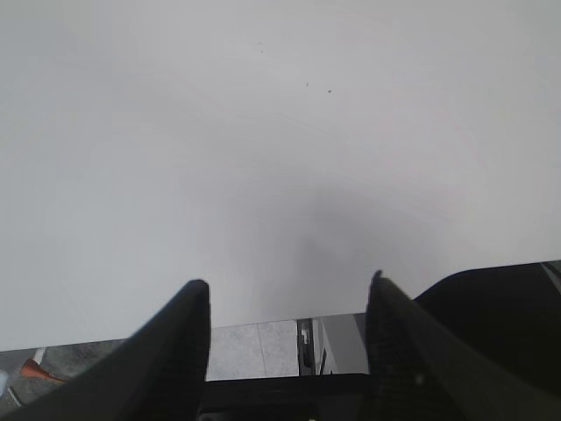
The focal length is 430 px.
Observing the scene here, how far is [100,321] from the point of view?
30.8 centimetres

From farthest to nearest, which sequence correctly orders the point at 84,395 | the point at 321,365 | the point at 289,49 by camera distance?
the point at 321,365
the point at 289,49
the point at 84,395

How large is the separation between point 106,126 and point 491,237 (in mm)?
268

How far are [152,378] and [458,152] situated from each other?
0.859ft

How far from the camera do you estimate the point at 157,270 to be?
0.30 metres

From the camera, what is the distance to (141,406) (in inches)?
2.61

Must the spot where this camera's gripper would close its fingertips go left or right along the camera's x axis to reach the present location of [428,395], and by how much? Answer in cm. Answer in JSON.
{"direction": "right", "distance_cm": 2.4}

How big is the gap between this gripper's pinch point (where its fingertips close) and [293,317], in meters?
0.19

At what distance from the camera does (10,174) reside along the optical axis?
0.942ft

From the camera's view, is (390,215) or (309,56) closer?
(309,56)

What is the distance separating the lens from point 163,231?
0.29 meters

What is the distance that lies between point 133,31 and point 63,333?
8.42 inches

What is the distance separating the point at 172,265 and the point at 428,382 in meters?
0.24

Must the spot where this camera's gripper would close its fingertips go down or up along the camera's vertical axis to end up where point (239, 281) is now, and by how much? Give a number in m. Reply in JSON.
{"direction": "down", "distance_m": 0.028}

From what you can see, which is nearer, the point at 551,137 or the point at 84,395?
the point at 84,395

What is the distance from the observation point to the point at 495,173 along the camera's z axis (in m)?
0.29

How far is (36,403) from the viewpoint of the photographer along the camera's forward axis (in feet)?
0.21

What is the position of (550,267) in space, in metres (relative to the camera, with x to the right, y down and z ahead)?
(0.187, 0.049, 0.303)

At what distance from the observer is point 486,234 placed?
29.8 cm

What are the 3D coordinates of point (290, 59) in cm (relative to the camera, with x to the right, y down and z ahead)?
(0.6, -8.6, 27.3)

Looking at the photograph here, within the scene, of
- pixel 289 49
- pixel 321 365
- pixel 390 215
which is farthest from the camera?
pixel 321 365

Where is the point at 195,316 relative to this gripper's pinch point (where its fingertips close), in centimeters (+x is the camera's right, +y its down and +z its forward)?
(-2.2, -0.4, -2.0)

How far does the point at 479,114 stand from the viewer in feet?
0.92

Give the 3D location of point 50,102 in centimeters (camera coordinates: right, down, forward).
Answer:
(-14.7, -6.0, 27.8)

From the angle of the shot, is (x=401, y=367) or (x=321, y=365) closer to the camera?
(x=401, y=367)

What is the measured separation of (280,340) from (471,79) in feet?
2.57

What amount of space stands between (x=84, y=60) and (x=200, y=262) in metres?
0.15
